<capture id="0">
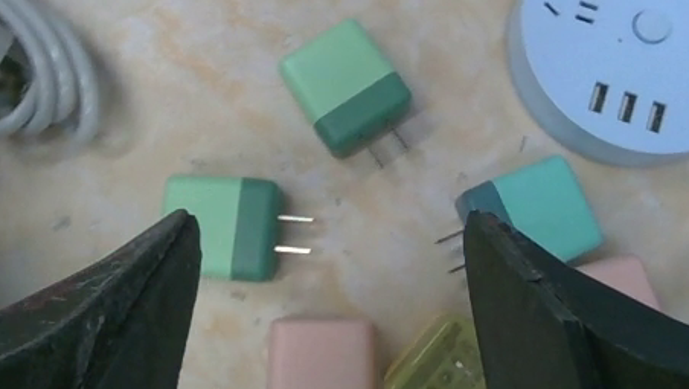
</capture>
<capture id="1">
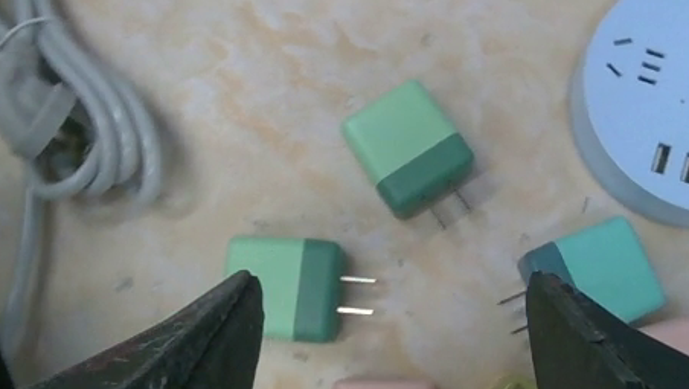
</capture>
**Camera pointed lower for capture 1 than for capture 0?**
no

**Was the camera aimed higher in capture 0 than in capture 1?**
no

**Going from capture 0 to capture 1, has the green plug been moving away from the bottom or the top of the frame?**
the top

